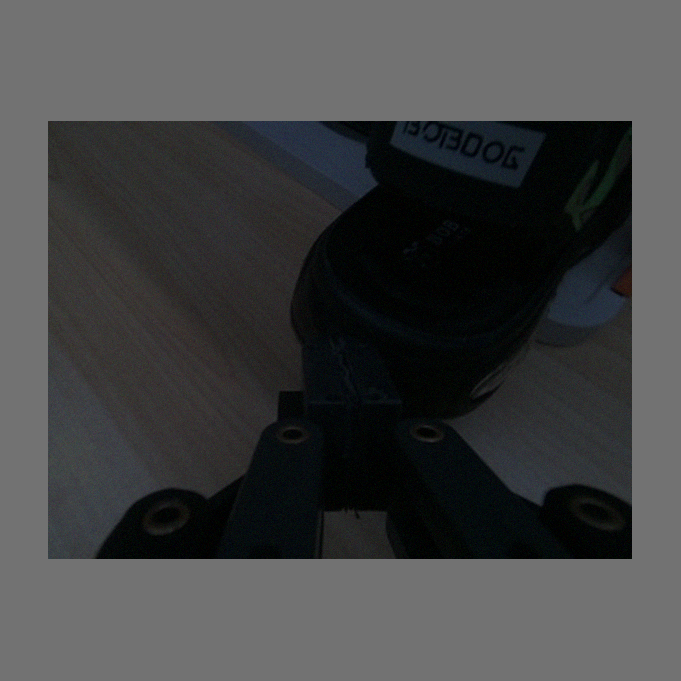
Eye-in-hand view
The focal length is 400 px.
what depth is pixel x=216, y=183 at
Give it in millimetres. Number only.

189

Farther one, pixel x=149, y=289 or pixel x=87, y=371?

pixel x=149, y=289

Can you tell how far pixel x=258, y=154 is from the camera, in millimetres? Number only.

204

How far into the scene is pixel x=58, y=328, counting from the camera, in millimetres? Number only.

137

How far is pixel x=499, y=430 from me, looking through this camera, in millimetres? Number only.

137

